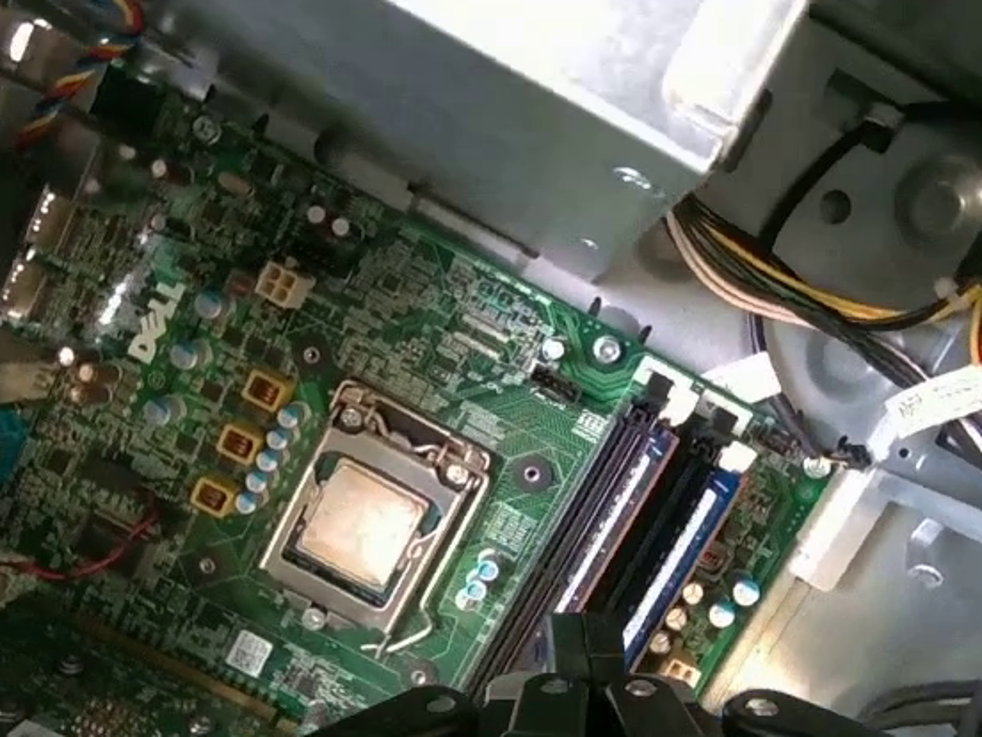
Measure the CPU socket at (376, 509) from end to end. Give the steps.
Physical span ~ 6.6 cm
Edge pixels: (327, 608), (423, 417)
Span in pixels = sqrt((423 - 327)**2 + (608 - 417)**2) = 214 px
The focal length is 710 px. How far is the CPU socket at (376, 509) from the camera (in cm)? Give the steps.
Distance from the camera = focal length * physical span / span in pixels = 710 * 6.6 / 214 = 21.9 cm
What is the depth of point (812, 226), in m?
0.211
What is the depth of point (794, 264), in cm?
21.2
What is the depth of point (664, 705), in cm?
10.9
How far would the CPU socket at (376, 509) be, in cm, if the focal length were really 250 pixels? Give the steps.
Distance from the camera = focal length * physical span / span in pixels = 250 * 6.6 / 214 = 7.7 cm
